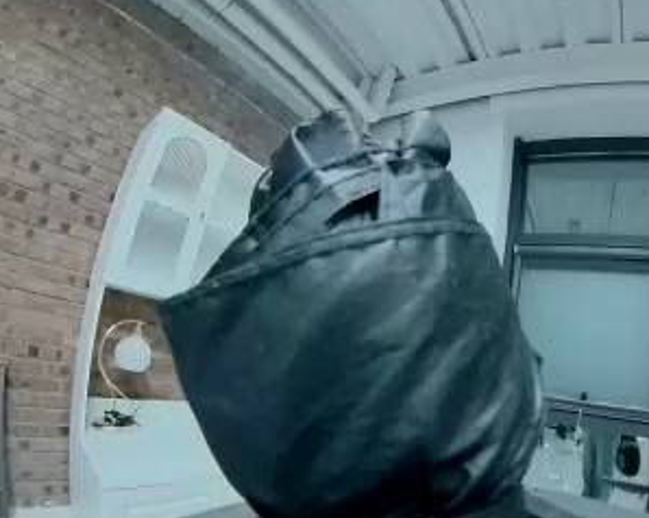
The depth of the umbrella seen at x=353, y=399 is 0.06m.
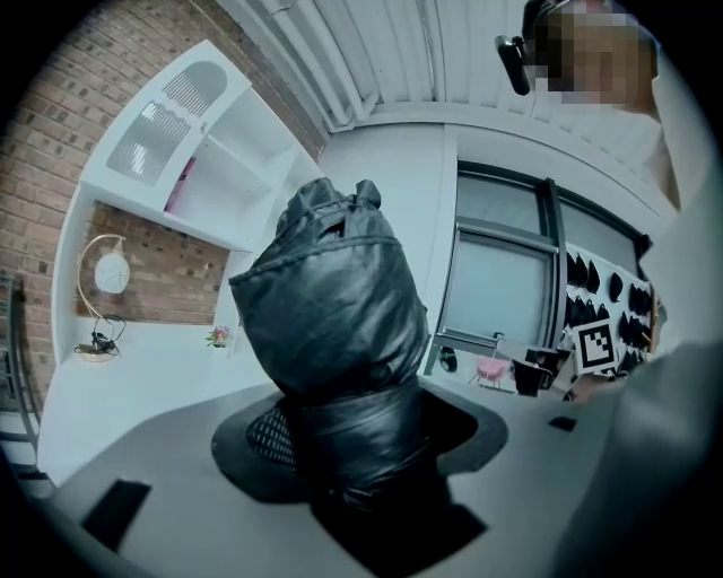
The depth of the umbrella seen at x=333, y=321 is 0.07m.
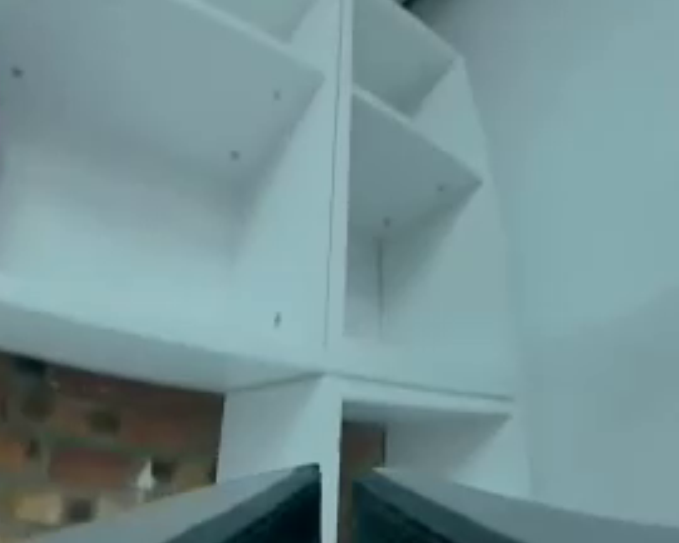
The depth of point x=577, y=476 is 0.50m.
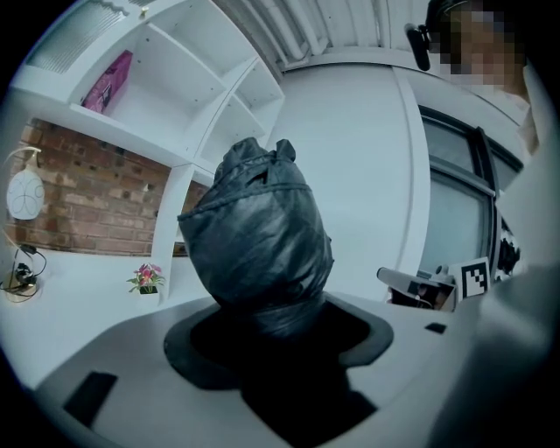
The depth of the umbrella seen at x=258, y=235 is 0.07m.
